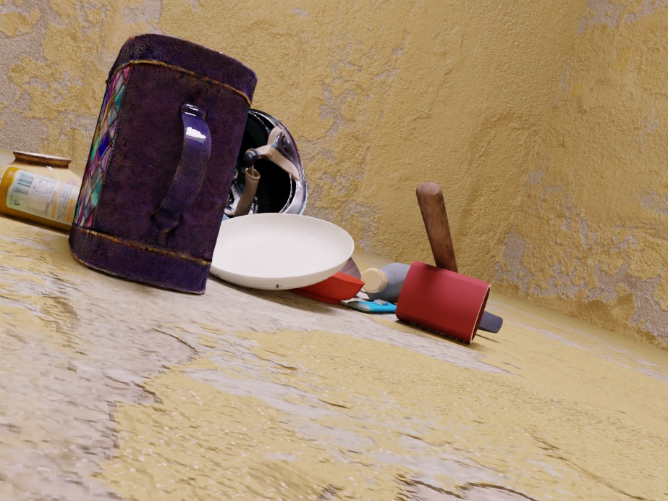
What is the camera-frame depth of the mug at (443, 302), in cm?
85.7
